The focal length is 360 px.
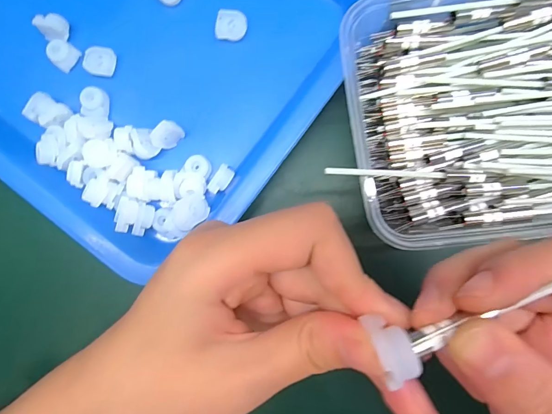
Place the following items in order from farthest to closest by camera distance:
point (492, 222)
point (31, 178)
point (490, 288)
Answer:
1. point (31, 178)
2. point (492, 222)
3. point (490, 288)

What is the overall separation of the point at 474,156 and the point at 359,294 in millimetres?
104

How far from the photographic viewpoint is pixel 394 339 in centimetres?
10.1

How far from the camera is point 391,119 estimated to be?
183 mm

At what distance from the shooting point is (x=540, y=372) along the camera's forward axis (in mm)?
99

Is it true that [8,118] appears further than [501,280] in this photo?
Yes

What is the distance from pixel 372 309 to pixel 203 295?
0.051 meters

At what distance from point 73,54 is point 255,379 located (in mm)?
222

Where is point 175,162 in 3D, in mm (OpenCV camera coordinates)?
(-62, -28, 220)

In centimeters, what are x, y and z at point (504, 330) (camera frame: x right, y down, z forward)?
(6.0, 3.3, 10.1)

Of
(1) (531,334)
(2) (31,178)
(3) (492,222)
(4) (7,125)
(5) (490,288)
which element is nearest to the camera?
(5) (490,288)

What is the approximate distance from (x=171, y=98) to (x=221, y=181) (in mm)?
69

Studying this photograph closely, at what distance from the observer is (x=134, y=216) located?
204 mm

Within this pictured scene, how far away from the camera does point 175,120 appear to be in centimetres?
22.9

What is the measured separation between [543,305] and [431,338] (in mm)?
62

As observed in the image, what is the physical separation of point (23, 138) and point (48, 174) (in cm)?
3.8

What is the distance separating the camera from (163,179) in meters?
0.206

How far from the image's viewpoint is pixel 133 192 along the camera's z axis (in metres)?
0.205

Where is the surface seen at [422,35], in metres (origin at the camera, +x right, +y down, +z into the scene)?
(0.070, -0.083, 0.177)

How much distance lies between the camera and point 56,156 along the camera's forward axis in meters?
0.209

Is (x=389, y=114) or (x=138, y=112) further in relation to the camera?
(x=138, y=112)

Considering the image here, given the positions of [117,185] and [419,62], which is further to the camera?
[117,185]

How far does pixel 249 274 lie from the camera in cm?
11.1
